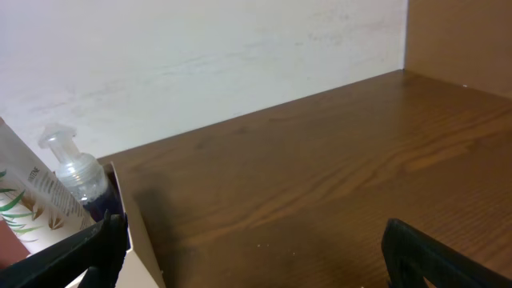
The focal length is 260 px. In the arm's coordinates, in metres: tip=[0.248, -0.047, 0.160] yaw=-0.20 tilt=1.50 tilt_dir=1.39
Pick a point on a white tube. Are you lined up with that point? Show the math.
White tube: pixel (32, 192)
Going straight down, the gripper lands: below the picture
Offset right in the picture ≈ -0.162 m
Offset up in the picture ≈ 0.074 m
Picture right, in the arm's axes = (cos(yaw), sin(yaw)) = (cos(-0.20), sin(-0.20)) = (0.980, -0.199)
Picture up, in the arm's axes = (-sin(yaw), cos(yaw)) = (0.199, 0.980)
Move = offset right * picture right + offset up * picture up = -0.162 * (0.980, -0.199) + 0.074 * (0.199, 0.980) = (-0.144, 0.105) m
Target = tip + move = (0.248, -0.047) + (-0.144, 0.105) = (0.104, 0.058) m
Distance to move = sqrt((-0.144)^2 + 0.105^2) = 0.178 m
Lined up (within 0.02 m)? 0.178 >= 0.02, so no
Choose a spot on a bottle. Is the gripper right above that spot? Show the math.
Bottle: pixel (80, 176)
Going straight down, the gripper lands: below the picture
Offset right in the picture ≈ -0.210 m
Offset up in the picture ≈ 0.164 m
Picture right, in the arm's axes = (cos(yaw), sin(yaw)) = (cos(-0.20), sin(-0.20)) = (0.980, -0.199)
Picture up, in the arm's axes = (-sin(yaw), cos(yaw)) = (0.199, 0.980)
Move = offset right * picture right + offset up * picture up = -0.210 * (0.980, -0.199) + 0.164 * (0.199, 0.980) = (-0.173, 0.203) m
Target = tip + move = (0.248, -0.047) + (-0.173, 0.203) = (0.075, 0.156) m
Distance to move = sqrt((-0.173)^2 + 0.203^2) = 0.267 m
Lined up (within 0.02 m)? 0.267 >= 0.02, so no
